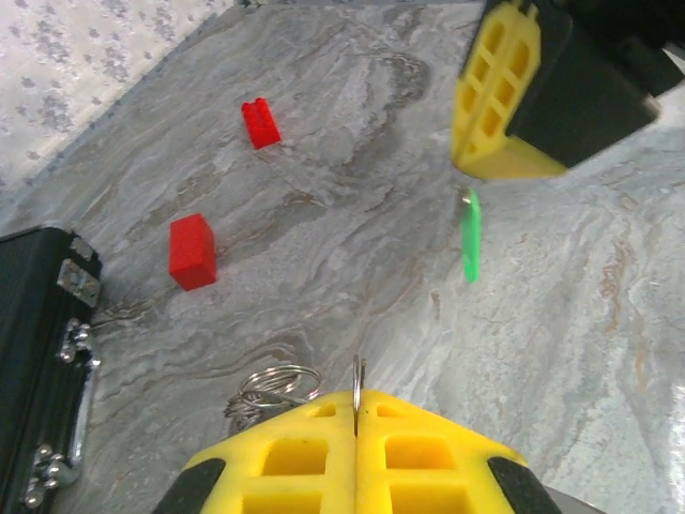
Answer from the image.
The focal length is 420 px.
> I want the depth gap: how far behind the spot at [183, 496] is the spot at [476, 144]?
roughly 107 mm
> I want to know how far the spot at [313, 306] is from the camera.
roughly 331 mm
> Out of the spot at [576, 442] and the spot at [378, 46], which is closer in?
the spot at [576, 442]
